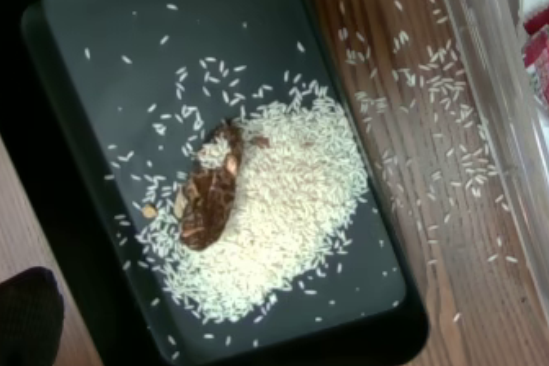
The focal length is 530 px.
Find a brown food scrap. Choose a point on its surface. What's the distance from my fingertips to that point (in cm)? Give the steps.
Where the fingertips would meet: at (312, 299), depth ≈ 9.5 cm
Brown food scrap: at (208, 191), depth ≈ 29.4 cm
Ahead = object depth - fingertip depth = 29.4 - 9.5 = 19.9 cm
Right of the fingertips ≈ -6.0 cm
Down from the fingertips ≈ 1.0 cm
Distance = √(ahead² + right² + down²) = √(19.9² + (-6.0)² + 1.0²) = 20.8 cm
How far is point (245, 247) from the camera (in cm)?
31.8
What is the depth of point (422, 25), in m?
0.293
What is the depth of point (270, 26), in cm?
29.9
